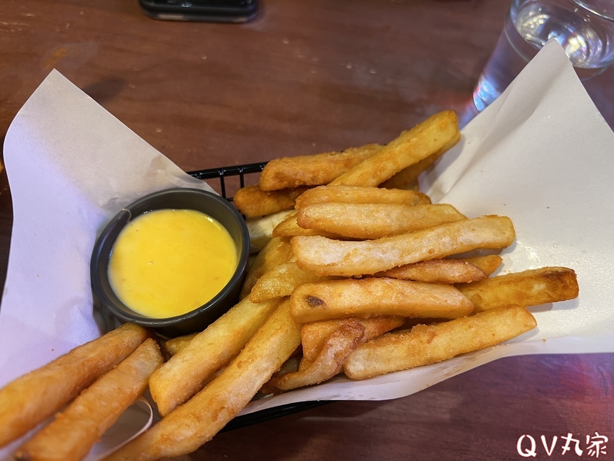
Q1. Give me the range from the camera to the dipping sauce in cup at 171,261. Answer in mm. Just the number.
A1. 250

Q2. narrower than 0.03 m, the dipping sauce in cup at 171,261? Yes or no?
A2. no

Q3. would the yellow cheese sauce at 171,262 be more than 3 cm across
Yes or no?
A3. yes

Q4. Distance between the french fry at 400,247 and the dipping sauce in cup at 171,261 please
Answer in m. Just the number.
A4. 0.098

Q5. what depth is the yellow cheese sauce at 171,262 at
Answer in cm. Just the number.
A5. 25.0

